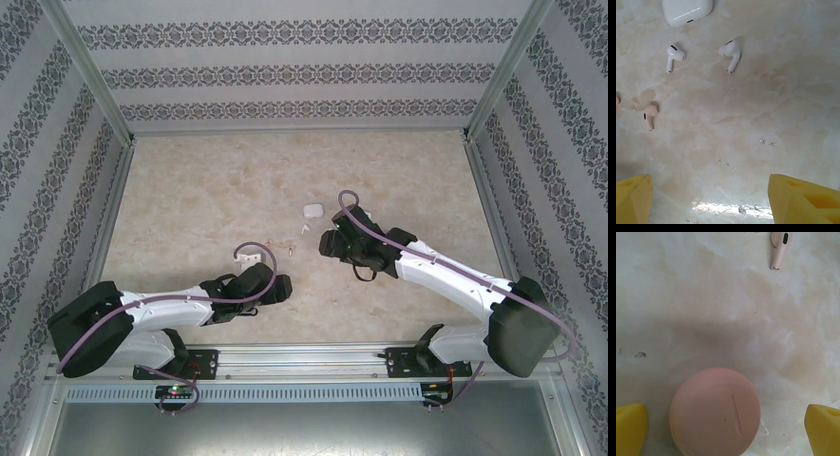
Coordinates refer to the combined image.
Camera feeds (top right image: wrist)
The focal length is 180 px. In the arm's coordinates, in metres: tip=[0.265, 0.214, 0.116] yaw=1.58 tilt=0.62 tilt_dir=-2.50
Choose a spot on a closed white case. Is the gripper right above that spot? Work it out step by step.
Closed white case: at (686, 10)
Where the gripper would land: (749, 151)
Offset right in the image ≈ -0.063 m
Offset up in the image ≈ 0.154 m
Image right, in the arm's axes = (cos(yaw), sin(yaw)) = (cos(1.58), sin(1.58)) = (-0.009, 1.000)
Image up, in the arm's axes = (-sin(yaw), cos(yaw)) = (-1.000, -0.009)
Move = offset right · image right + offset up · image up = -0.063 · (-0.009, 1.000) + 0.154 · (-1.000, -0.009) = (-0.153, -0.064) m
New position = tip + move = (0.265, 0.214) + (-0.153, -0.064) = (0.112, 0.150) m
Length of the move = √((-0.153)² + (-0.064)²) = 0.166 m
Lined up (within 0.02 m)? 0.166 ≥ 0.02, so no
